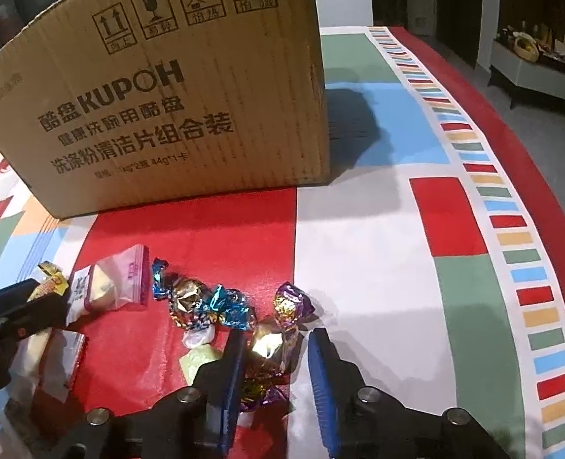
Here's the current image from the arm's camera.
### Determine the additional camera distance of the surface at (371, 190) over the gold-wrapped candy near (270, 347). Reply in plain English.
I'd say 66 millimeters.

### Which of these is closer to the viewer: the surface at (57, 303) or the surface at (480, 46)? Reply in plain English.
The surface at (57, 303).

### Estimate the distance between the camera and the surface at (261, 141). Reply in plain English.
Close to 157 millimeters.

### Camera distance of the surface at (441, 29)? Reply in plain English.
The surface at (441, 29) sits about 2302 millimeters away.

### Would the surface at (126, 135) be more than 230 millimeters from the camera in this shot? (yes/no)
no

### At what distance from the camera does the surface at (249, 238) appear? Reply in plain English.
Roughly 167 millimeters.

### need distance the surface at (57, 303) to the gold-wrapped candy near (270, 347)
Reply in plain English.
Straight line: 134 millimeters.

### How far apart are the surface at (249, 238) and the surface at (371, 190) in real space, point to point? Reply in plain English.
~78 millimeters

